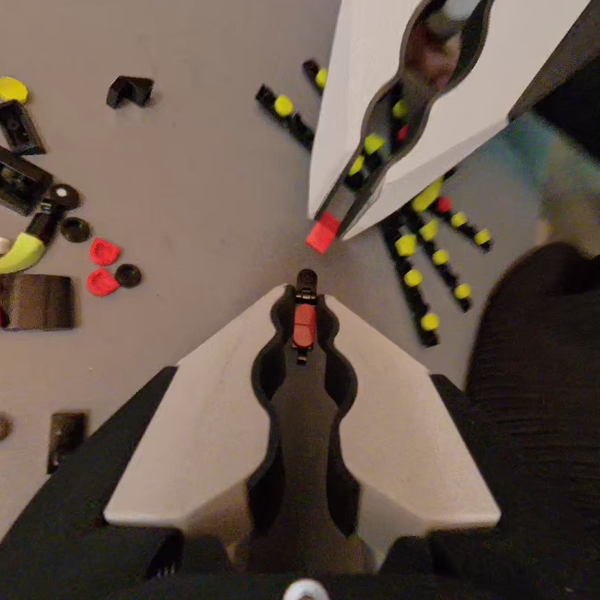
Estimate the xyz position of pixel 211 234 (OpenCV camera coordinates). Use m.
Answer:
(-0.034, -0.024, 0.160)

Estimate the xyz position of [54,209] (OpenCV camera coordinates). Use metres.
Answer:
(-0.074, -0.027, 0.127)

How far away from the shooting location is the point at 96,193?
14.1 cm

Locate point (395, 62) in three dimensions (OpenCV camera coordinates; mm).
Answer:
(29, -71, 127)

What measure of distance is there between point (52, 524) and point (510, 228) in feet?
1.049

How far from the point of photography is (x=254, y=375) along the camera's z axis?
0.093 metres

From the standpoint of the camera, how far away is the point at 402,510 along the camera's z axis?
62 mm

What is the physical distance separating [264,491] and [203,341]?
0.082 m

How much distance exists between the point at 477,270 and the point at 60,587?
0.848ft

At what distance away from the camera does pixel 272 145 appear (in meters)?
0.193

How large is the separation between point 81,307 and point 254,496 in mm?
89

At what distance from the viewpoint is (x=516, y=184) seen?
32.8 centimetres

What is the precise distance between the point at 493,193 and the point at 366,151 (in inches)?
5.53

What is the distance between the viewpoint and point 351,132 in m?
0.129

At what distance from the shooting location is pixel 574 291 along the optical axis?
0.224 m

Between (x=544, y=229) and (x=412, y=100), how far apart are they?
16.1 cm

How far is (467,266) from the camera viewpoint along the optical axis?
252mm

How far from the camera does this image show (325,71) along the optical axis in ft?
0.721
